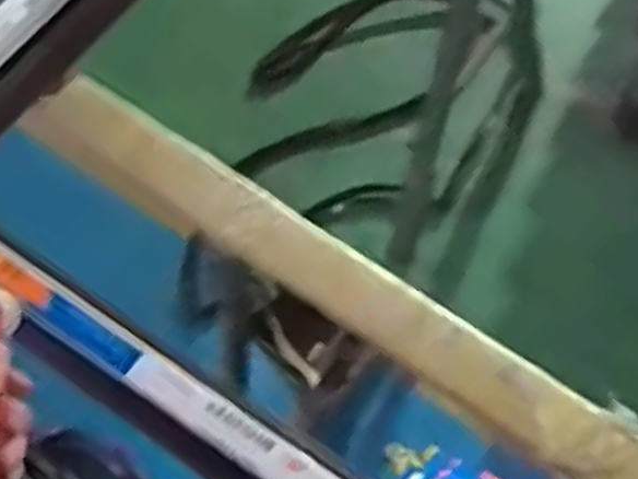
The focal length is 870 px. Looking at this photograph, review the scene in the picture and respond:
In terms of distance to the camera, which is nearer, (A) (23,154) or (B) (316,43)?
(A) (23,154)

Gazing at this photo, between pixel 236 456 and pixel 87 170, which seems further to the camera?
pixel 87 170

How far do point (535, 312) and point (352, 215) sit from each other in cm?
41.4

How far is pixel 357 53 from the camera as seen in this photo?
76.73 inches

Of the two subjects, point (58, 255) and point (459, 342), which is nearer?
point (459, 342)

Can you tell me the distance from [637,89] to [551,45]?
1.441 feet

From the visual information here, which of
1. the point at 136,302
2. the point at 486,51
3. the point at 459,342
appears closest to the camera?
the point at 459,342

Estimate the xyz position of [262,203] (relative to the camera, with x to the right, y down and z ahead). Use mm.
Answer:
(-50, -32, 789)

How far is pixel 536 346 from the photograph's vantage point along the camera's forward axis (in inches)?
67.40

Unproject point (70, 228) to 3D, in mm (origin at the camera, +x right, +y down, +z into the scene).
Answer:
(-240, -11, 864)

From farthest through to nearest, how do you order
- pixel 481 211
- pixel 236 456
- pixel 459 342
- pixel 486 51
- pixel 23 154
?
pixel 481 211
pixel 486 51
pixel 23 154
pixel 459 342
pixel 236 456

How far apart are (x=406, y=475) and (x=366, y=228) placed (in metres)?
1.152

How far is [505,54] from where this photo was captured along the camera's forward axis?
170.2 cm

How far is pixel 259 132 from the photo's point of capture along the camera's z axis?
193.7 centimetres

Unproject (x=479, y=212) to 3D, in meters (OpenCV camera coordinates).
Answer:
(0.323, -0.054, 1.747)

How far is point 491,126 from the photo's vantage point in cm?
178.6

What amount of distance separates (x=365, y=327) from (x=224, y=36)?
0.884 m

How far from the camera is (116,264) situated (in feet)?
2.941

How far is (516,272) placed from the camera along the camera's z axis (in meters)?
1.724

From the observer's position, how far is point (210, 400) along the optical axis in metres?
0.639

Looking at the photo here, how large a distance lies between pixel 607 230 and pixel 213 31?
33.55 inches

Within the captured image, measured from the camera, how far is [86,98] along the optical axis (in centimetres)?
82.6

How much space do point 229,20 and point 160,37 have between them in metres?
0.130
